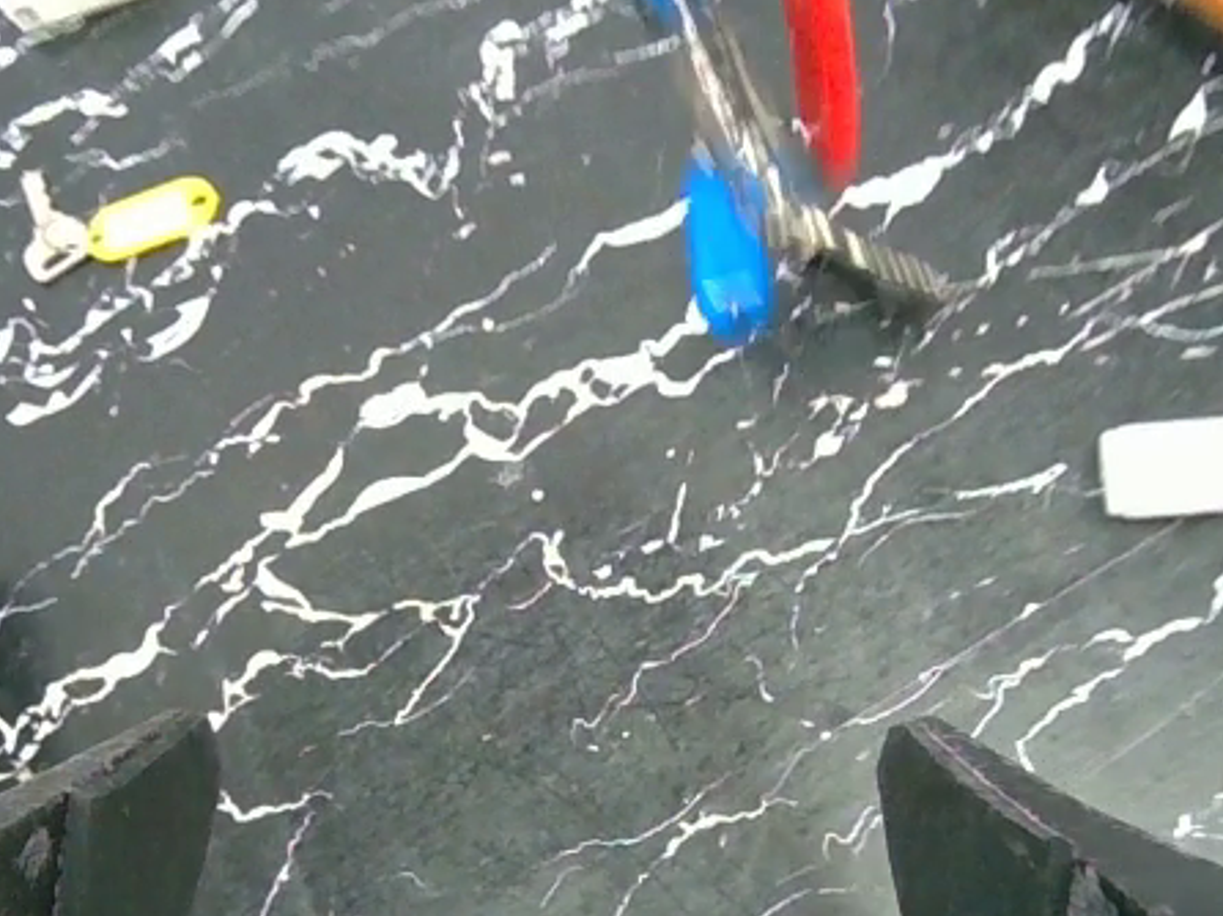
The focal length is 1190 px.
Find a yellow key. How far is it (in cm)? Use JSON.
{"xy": [154, 218], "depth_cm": 40.7}
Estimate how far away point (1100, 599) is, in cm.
29.1
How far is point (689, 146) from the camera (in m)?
0.366
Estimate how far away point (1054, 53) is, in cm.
34.6
